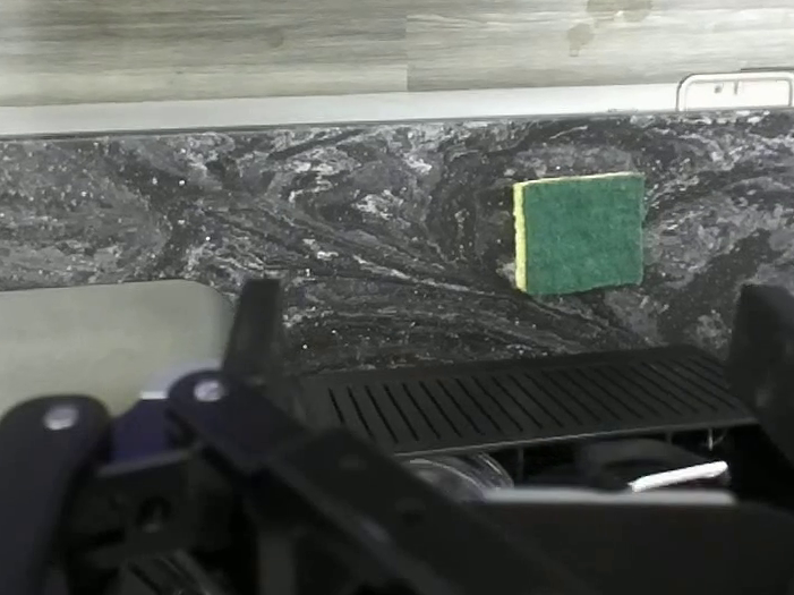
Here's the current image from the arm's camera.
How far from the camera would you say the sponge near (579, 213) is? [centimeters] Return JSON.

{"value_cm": 52.4}

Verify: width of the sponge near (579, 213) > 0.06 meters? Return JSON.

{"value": true}

